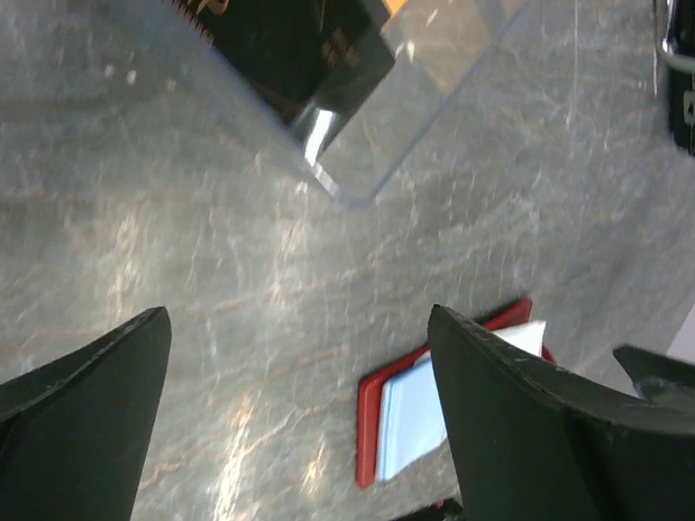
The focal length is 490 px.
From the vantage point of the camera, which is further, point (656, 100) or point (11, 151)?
point (656, 100)

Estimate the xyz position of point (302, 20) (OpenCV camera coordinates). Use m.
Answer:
(-0.015, -0.077, 0.156)

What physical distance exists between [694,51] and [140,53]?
34.4 centimetres

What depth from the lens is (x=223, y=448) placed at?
0.254 meters

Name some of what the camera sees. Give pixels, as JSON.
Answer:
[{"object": "clear tray", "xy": [428, 90]}]

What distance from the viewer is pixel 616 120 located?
352mm

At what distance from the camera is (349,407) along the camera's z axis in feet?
1.003

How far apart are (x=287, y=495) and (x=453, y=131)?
0.787 ft

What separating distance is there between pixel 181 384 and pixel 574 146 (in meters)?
0.287

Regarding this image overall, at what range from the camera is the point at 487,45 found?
0.820 ft

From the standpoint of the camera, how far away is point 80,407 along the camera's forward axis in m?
0.085

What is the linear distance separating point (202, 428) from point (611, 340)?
0.445 metres

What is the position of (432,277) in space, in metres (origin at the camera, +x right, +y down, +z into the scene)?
(0.051, 0.011, 0.300)

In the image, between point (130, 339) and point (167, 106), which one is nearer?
point (130, 339)

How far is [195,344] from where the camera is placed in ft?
0.709

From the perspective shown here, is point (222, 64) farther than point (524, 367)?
Yes

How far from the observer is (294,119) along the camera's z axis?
16.7 centimetres

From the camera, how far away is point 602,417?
7.4 centimetres
